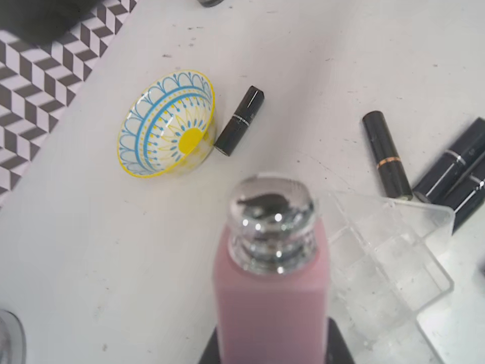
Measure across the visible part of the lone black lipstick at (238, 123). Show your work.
Physical size ≈ 7.4 cm
Edge pixels: (221, 151), (260, 89)
Apparent size = sqrt((260 - 221)^2 + (151 - 89)^2) = 73 px
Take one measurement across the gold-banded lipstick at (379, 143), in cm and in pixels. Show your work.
Physical size ≈ 7.3 cm
Edge pixels: (368, 113), (399, 198)
Apparent size = sqrt((399 - 368)^2 + (198 - 113)^2) = 90 px
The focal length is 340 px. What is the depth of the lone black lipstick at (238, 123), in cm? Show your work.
Distance from the camera = focal length * physical size / apparent size = 340 * 7.4 / 73 = 34.5 cm
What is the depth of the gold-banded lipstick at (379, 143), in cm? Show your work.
Distance from the camera = focal length * physical size / apparent size = 340 * 7.3 / 90 = 27.6 cm
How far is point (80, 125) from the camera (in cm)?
50.3
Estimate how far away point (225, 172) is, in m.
0.35
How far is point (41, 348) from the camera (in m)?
0.35
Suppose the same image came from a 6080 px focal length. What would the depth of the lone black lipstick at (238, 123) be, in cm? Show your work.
Distance from the camera = focal length * physical size / apparent size = 6080 * 7.4 / 73 = 616.3 cm
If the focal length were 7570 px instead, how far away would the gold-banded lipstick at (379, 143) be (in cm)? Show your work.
Distance from the camera = focal length * physical size / apparent size = 7570 * 7.3 / 90 = 614.0 cm
